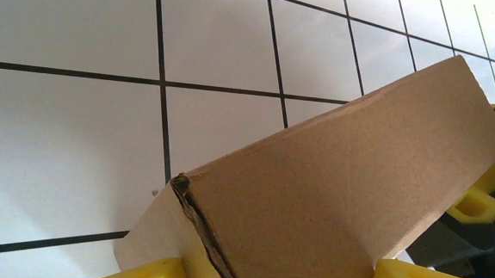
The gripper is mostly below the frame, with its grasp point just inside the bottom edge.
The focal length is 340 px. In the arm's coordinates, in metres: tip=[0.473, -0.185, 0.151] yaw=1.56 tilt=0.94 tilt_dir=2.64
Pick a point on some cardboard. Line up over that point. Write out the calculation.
Cardboard: pixel (293, 217)
Spot straight below the gripper: (279, 274)
Error right in the image ≈ -0.006 m (measured in the arm's xy plane; from this camera angle, the point appears right of the landing spot)
Error up in the image ≈ 0.014 m
Image right, in the arm's axes = (cos(yaw), sin(yaw)) = (cos(1.56), sin(1.56)) = (0.011, 1.000)
Image up, in the arm's axes = (-sin(yaw), cos(yaw)) = (-1.000, 0.011)
Move = error right × image right + error up × image up = -0.006 × (0.011, 1.000) + 0.014 × (-1.000, 0.011) = (-0.014, -0.006) m
Goal = tip + move = (0.473, -0.185) + (-0.014, -0.006) = (0.459, -0.191) m
Length of the move = √((-0.014)² + (-0.006)²) = 0.015 m
Lined up already (within 0.02 m)? 0.015 < 0.02, so yes
